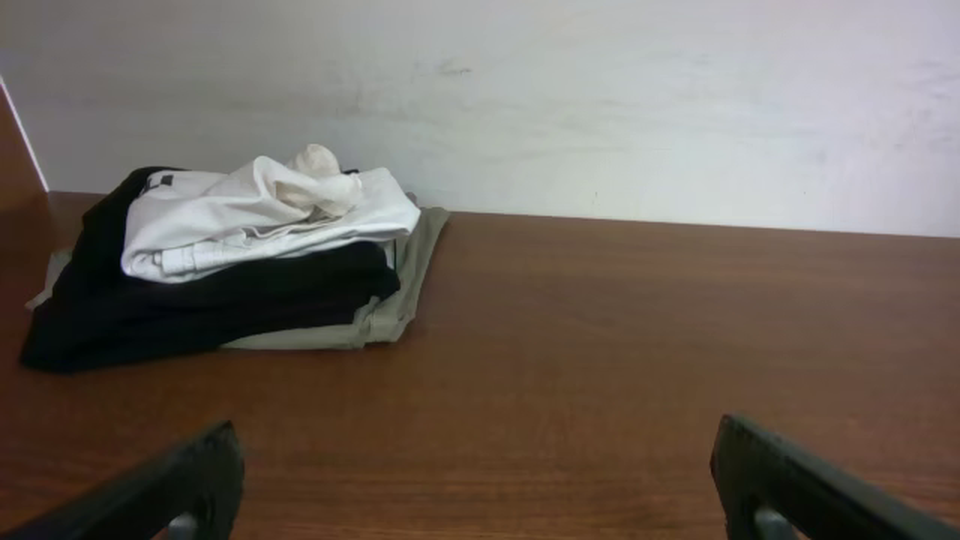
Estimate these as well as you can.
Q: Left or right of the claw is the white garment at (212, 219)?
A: left
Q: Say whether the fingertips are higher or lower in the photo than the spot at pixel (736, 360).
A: lower
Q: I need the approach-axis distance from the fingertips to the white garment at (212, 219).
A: 26.4 centimetres
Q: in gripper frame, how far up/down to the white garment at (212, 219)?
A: 5.0 centimetres down
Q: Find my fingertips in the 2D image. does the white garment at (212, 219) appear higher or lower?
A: higher
